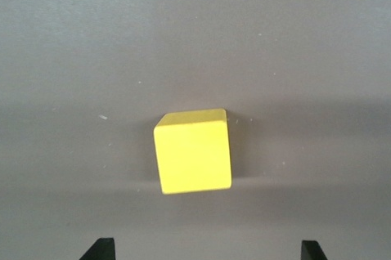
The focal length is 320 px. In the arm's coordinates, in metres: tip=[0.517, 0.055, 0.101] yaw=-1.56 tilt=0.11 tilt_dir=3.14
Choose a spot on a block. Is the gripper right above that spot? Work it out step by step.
Block: at (193, 151)
Going straight down, the gripper lands at: (218, 174)
Offset right in the image: about -0.015 m
Offset up in the image: about 0.034 m
Image right, in the arm's axes = (cos(yaw), sin(yaw)) = (cos(-1.56), sin(-1.56)) = (0.011, -1.000)
Image up, in the arm's axes = (-sin(yaw), cos(yaw)) = (1.000, 0.011)
Move = offset right * image right + offset up * image up = -0.015 * (0.011, -1.000) + 0.034 * (1.000, 0.011) = (0.034, 0.015) m
New position = tip + move = (0.517, 0.055) + (0.034, 0.015) = (0.551, 0.070) m
Distance to move = sqrt(0.034^2 + 0.015^2) = 0.037 m
Lined up (within 0.02 m)? 0.037 >= 0.02, so no
